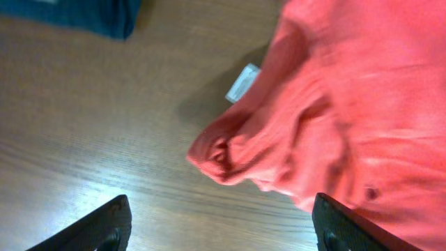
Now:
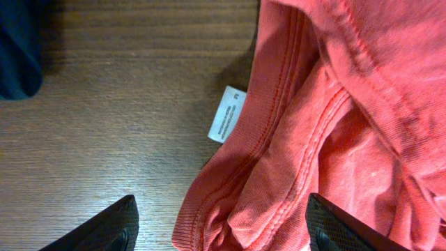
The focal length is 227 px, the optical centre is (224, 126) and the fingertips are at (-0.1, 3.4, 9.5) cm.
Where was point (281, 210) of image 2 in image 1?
[264, 139]
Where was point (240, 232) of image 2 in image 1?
[235, 149]
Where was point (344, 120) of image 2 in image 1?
[316, 101]
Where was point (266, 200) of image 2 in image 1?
[256, 132]
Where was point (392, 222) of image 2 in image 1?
[335, 178]
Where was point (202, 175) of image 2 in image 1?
[216, 121]
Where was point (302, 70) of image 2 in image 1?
[296, 61]
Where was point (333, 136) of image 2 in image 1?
[307, 109]
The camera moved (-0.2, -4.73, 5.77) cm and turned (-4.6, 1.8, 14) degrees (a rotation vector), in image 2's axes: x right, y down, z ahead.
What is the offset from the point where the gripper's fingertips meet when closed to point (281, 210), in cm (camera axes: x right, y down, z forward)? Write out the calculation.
Match in image 1: (264, 139)
Lens distortion: small
Corrected for the turn = (264, 139) rotated by (4.6, -1.8, -14) degrees = (256, 112)
Parallax in y = 112 - 210 = -98 px
Pixels from centre = 112 - 126 = -14 px
Depth = (focal length · move down - pixels from centre · move ahead) / parallax = (227 · (-4.73) - (-14) · 5.77) / (-98) = (-1073.71 - (-80.78)) / (-98) = -992.93 / (-98) = 10.1 cm
Right of the camera = (x - centre x) · depth / focal length = (281 - 224) · 10.1 / 227 = 2.5 cm
Down from the camera = (y - centre y) · depth / focal length = (210 - 126) · 10.1 / 227 = 3.7 cm
Offset = (right, down, depth) - fingertips = (2.5, 3.7, 10.1) - (-0.1, 3.4, 9.5) = (2.6, 0.3, 0.6) cm
Between the fingers? maybe
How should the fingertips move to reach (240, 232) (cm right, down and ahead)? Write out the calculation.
Match in image 1: (235, 149)
Lens distortion: small
Corrected for the turn = (235, 149) rotated by (4.6, -1.8, -14) degrees = (231, 128)
Parallax in y = 128 - 232 = -104 px
Pixels from centre = 128 - 126 = 2 px
Depth = (focal length · move down - pixels from centre · move ahead) / parallax = (227 · (-4.73) - 2 · 5.77) / (-104) = (-1073.71 - 11.54) / (-104) = -1085.25 / (-104) = 10.4 cm
Right of the camera = (x - centre x) · depth / focal length = (240 - 224) · 10.4 / 227 = 0.7 cm
Down from the camera = (y - centre y) · depth / focal length = (232 - 126) · 10.4 / 227 = 4.9 cm
Offset = (right, down, depth) - fingertips = (0.7, 4.9, 10.4) - (-0.1, 3.4, 9.5) = (0.8, 1.5, 0.9) cm
Between the fingers? maybe
